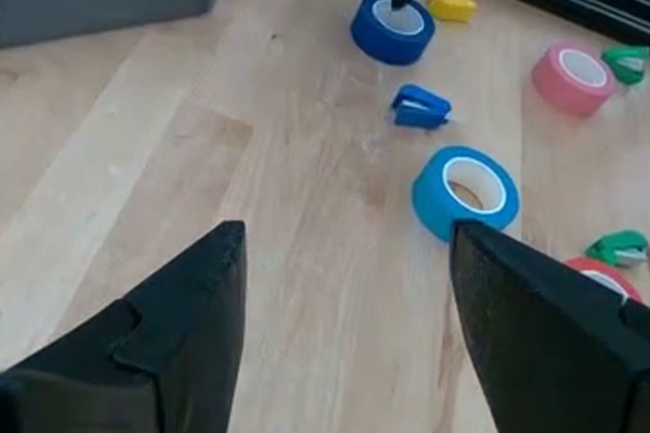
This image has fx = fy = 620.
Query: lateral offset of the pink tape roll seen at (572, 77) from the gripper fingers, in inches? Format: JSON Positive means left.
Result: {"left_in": -8.4}
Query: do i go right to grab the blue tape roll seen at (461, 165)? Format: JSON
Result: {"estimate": true}
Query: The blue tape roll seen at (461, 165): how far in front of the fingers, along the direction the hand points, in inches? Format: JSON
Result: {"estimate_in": 10.4}
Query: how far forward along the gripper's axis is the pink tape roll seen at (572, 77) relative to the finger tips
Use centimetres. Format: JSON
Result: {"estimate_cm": 37.9}
